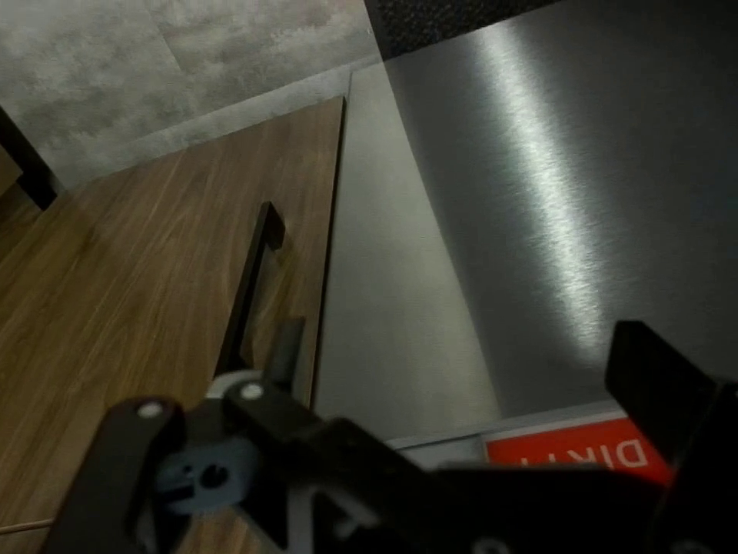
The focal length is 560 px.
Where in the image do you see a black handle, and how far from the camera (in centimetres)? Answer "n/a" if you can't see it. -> (250, 289), 43.5 cm
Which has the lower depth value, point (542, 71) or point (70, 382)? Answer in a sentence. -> Depth-wise, of point (542, 71) and point (70, 382), the nearer is point (70, 382).
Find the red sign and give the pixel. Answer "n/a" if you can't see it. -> (577, 449)
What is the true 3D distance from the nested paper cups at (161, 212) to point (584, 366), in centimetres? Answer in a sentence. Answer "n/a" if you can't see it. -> n/a
